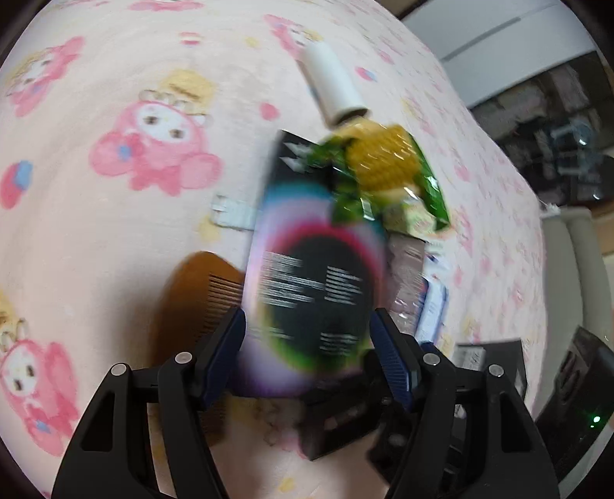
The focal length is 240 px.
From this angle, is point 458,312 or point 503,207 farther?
point 503,207

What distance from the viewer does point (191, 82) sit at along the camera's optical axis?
12.5 cm

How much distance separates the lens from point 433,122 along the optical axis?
356mm

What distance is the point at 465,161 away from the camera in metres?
0.43

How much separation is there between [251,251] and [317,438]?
0.439ft

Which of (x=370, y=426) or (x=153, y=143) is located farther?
(x=370, y=426)

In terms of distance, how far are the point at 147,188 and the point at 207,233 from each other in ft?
0.14

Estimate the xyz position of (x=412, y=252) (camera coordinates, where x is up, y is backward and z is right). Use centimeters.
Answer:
(-0.3, -19.6, 9.3)

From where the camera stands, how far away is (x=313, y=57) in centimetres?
18.8

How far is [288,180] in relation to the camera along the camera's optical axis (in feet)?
0.49

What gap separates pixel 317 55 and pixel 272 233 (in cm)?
20.2

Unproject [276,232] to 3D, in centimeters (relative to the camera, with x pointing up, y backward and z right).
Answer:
(1.0, -13.8, -1.8)

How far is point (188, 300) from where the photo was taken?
0.11 metres

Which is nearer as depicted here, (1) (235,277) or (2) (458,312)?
(1) (235,277)

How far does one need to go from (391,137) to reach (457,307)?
0.24 metres

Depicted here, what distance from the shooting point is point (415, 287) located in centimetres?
18.5

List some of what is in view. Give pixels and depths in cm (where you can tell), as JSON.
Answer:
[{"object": "white roll", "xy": [333, 83], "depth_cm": 18.7}, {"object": "brown comb", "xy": [190, 299], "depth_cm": 11.1}, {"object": "rainbow ring", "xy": [314, 292]}]

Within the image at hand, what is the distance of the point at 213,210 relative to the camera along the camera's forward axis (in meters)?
0.13
